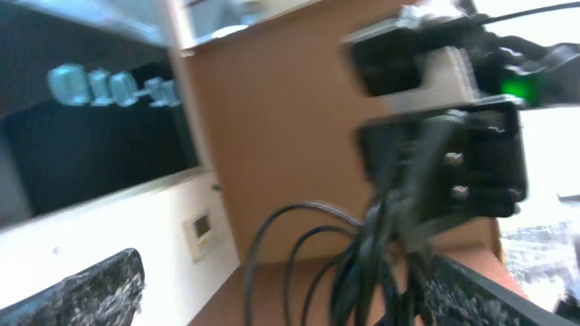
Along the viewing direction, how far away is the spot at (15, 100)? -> Approx. 56 centimetres.
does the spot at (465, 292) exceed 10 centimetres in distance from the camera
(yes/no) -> No.
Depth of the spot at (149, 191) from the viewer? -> Approx. 79 centimetres.
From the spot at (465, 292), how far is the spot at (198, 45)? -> Approx. 108 centimetres.
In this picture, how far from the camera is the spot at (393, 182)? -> Approx. 16 centimetres.
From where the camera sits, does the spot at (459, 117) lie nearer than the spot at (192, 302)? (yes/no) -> Yes.
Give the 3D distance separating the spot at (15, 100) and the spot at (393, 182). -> Approx. 72 centimetres.
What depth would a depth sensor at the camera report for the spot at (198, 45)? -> Approx. 100 centimetres.
